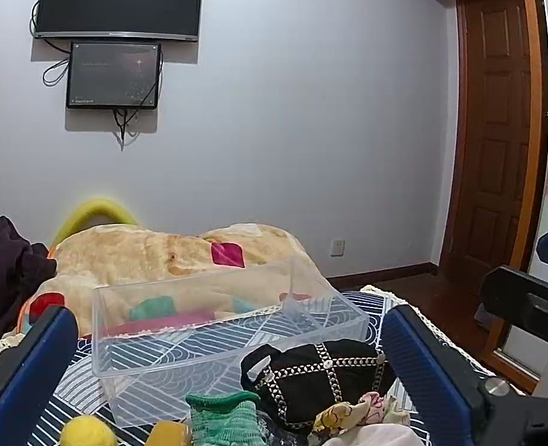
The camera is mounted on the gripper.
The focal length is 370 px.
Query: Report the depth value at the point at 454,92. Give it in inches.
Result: 86.0in
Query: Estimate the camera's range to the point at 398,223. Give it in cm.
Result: 226.9cm
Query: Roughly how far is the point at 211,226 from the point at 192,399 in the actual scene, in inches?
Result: 60.8in
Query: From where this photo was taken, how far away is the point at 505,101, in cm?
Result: 180.6cm
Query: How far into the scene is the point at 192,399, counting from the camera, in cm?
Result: 23.9cm
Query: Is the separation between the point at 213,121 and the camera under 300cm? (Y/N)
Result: Y
